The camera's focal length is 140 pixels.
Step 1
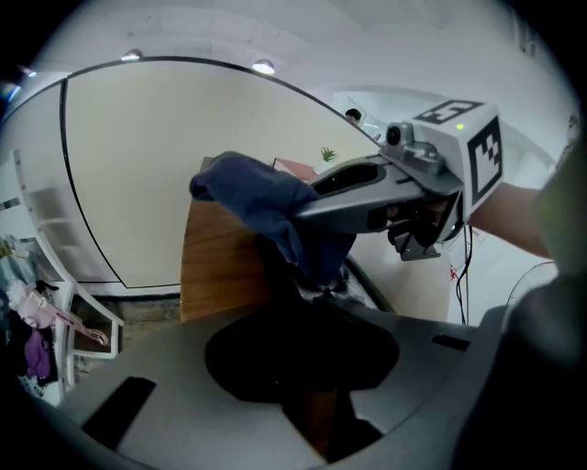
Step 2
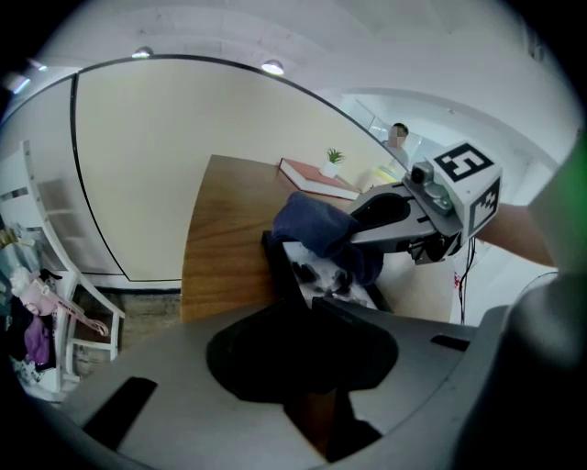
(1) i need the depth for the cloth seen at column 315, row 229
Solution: Relative to the camera, the cloth seen at column 315, row 229 sits at a depth of 4.6 inches.
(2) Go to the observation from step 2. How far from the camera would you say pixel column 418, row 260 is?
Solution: The distance between the lens and pixel column 418, row 260 is 6.2 inches.
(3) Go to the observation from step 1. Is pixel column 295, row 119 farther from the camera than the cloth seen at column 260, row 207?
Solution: yes
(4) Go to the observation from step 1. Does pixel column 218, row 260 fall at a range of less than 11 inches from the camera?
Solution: yes
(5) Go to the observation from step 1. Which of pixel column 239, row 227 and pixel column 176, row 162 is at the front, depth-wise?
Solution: Pixel column 239, row 227 and pixel column 176, row 162 differ in depth, and the closer of them is pixel column 239, row 227.
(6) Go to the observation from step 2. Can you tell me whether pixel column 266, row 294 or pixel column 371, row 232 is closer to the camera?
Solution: In the comparison between pixel column 266, row 294 and pixel column 371, row 232, the closer to the camera is pixel column 266, row 294.
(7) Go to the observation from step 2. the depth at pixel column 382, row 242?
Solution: By my estimate, pixel column 382, row 242 is 5.1 inches from the camera.
